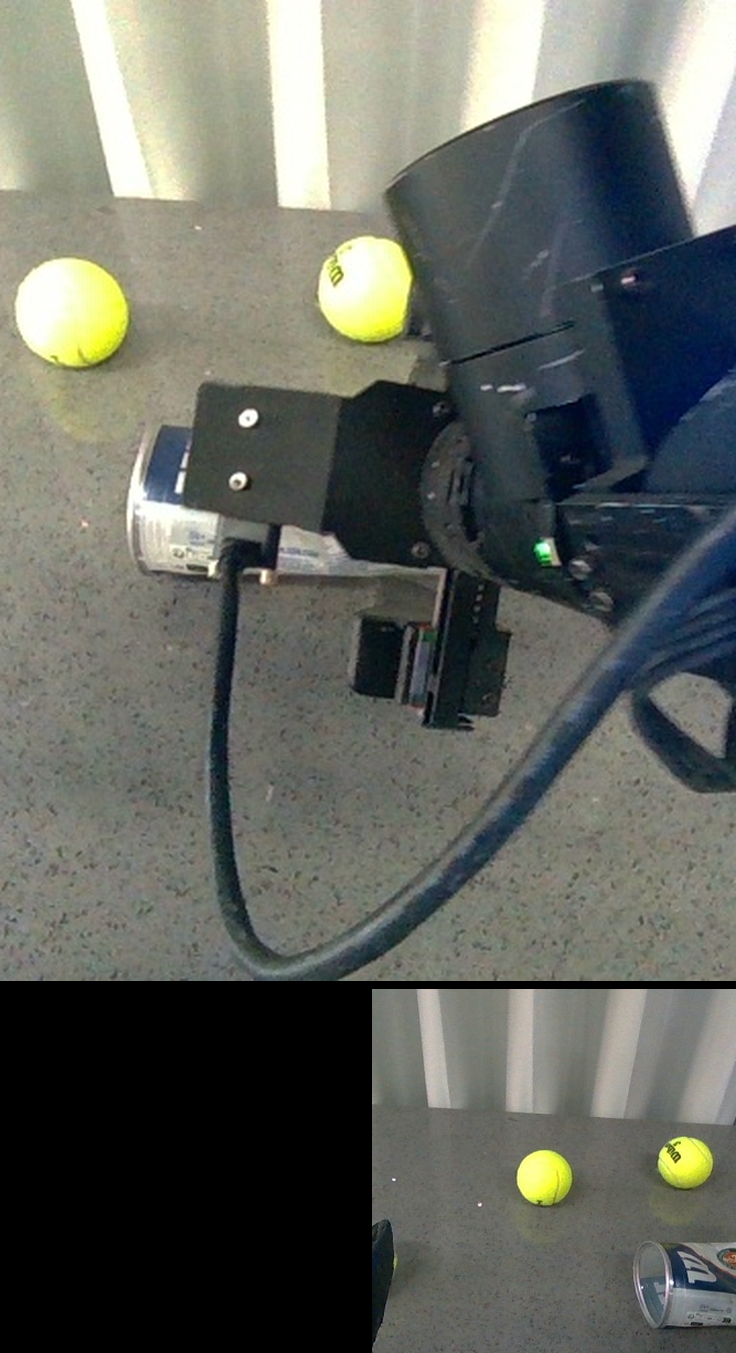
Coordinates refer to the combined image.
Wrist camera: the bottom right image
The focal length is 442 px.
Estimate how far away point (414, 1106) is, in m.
0.759
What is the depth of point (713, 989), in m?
0.654
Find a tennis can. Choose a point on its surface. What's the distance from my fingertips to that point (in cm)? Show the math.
Where the fingertips would meet: pixel (567, 1240), depth ~ 10.2 cm
Tennis can: pixel (701, 1284), depth ~ 36.6 cm
Ahead = object depth - fingertip depth = 36.6 - 10.2 = 26.4 cm
Right of the fingertips ~ 13.5 cm
Down from the fingertips ~ 9.3 cm
Distance = sqrt(ahead**2 + right**2 + down**2) = sqrt(26.4**2 + 13.5**2 + 9.3**2) = 31.1 cm
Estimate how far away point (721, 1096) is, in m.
0.716
